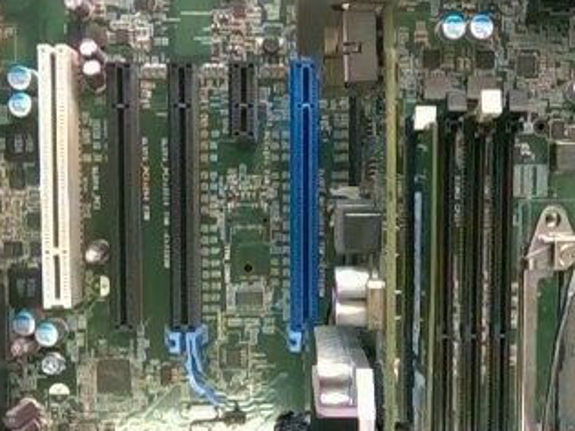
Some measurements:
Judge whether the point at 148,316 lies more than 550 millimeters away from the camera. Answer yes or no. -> no
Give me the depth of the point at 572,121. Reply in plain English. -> Close to 249 millimeters.
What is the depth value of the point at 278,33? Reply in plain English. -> Close to 247 millimeters.
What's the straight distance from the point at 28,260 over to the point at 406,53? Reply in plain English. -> I'd say 148 millimeters.
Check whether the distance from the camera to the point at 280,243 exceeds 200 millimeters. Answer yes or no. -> yes
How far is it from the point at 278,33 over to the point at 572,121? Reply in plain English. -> Looks like 107 millimeters.
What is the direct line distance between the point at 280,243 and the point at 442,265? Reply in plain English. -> Straight line: 57 millimeters.
